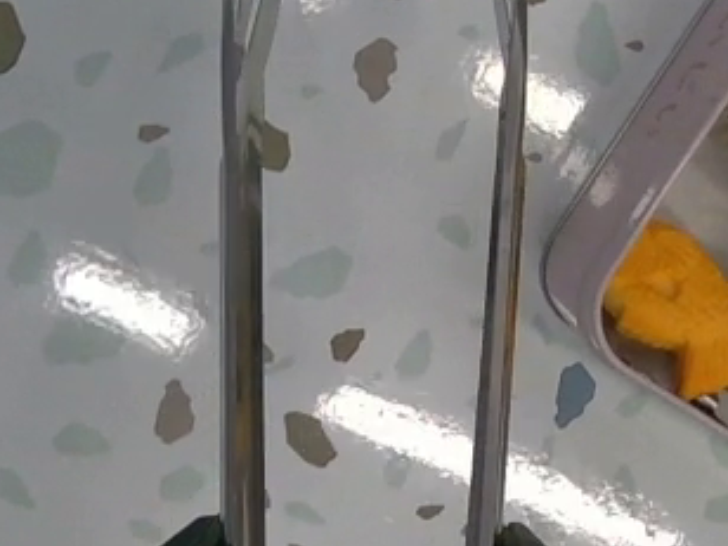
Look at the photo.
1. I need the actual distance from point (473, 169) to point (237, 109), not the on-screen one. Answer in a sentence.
Point (237, 109) lies at a distance from point (473, 169) of about 70 mm.
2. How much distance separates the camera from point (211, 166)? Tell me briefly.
The range from the camera to point (211, 166) is 273 mm.
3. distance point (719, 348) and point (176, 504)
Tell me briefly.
The distance separating point (719, 348) and point (176, 504) is roughly 173 mm.
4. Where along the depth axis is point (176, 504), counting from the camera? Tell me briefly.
In camera coordinates, point (176, 504) has a depth of 292 mm.
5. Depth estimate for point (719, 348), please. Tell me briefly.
The camera's distance to point (719, 348) comes out to 245 mm.
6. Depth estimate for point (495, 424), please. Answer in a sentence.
Seen from the camera, point (495, 424) lies at a depth of 286 mm.
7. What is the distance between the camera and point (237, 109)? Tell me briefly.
The camera sees point (237, 109) at a depth of 269 mm.
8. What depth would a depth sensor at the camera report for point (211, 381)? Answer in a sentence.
In this image, the depth of point (211, 381) is roughly 285 mm.
